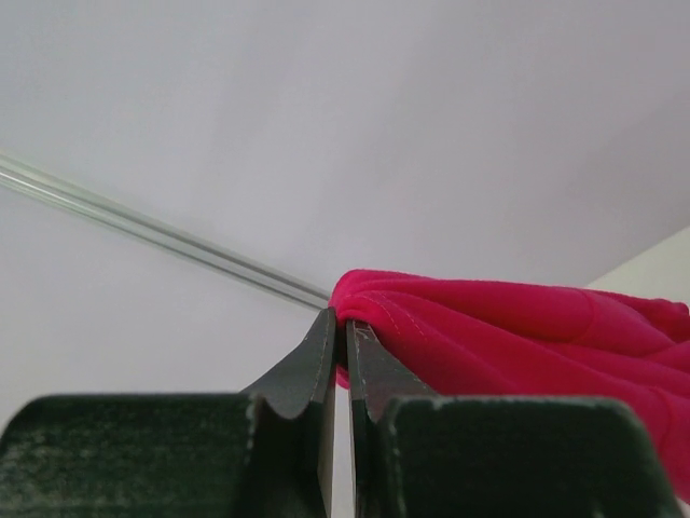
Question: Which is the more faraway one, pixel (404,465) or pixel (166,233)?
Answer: pixel (166,233)

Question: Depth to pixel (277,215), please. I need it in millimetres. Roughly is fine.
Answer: 599

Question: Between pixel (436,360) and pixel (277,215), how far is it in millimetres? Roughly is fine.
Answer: 495

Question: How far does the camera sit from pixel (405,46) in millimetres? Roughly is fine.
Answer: 408

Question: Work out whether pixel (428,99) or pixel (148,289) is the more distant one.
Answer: pixel (148,289)

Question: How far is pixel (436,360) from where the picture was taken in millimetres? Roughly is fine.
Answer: 132

